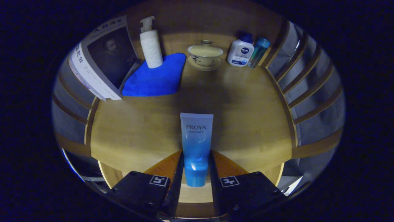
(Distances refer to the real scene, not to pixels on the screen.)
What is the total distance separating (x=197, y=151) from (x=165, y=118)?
10.1 centimetres

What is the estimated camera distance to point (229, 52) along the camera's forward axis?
236mm

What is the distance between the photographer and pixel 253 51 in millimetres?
190

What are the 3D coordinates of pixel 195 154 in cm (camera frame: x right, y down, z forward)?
(-0.5, 6.0, 11.6)

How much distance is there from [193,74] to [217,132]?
0.170 m

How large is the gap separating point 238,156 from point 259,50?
323 millimetres

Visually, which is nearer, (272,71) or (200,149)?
(200,149)

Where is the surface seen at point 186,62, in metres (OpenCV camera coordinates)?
(-0.041, -0.173, 0.256)

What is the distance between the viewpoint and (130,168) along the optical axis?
0.129m

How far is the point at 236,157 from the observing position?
15.7 cm

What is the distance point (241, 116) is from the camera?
7.64 inches

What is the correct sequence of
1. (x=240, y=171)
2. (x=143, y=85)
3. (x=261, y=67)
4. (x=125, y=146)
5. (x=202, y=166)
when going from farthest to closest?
(x=261, y=67) → (x=143, y=85) → (x=125, y=146) → (x=202, y=166) → (x=240, y=171)

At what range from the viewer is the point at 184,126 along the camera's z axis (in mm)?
113

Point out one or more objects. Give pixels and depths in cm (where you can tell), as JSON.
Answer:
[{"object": "white pump bottle", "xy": [150, 46], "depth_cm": 15.5}, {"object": "blue cap", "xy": [246, 38]}, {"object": "light-blue cosmetic tube", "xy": [196, 145], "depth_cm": 11.5}, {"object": "wooden countertop", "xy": [246, 107], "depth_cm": 20.4}, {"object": "teal bottle", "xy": [258, 51], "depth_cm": 19.5}, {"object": "saucer", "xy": [205, 67], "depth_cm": 22.7}]

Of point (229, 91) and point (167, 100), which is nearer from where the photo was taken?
point (167, 100)

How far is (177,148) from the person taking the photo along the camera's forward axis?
0.160m

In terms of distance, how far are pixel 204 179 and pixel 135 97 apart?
236 mm

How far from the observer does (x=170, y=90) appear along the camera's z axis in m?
0.200
